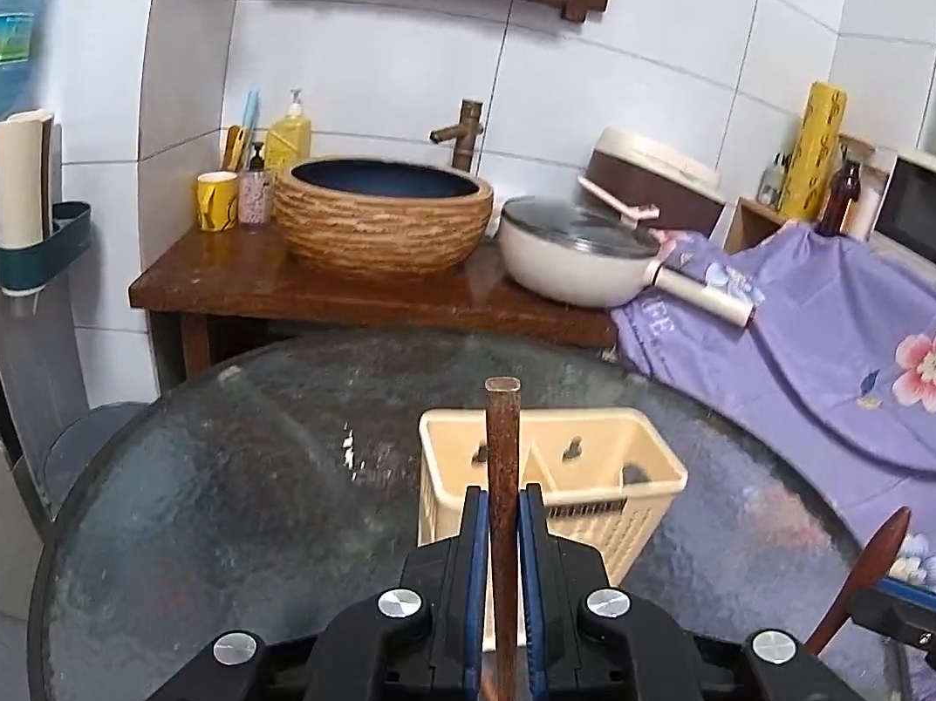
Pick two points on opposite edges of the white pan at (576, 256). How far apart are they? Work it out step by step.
Actual size ≈ 43.7 cm
Edges: (498, 230), (750, 316)
Apparent size = √((750 - 498)² + (316 - 230)²) = 266 px
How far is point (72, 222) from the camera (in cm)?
55.5
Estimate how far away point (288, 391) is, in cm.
54.4
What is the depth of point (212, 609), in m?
0.305
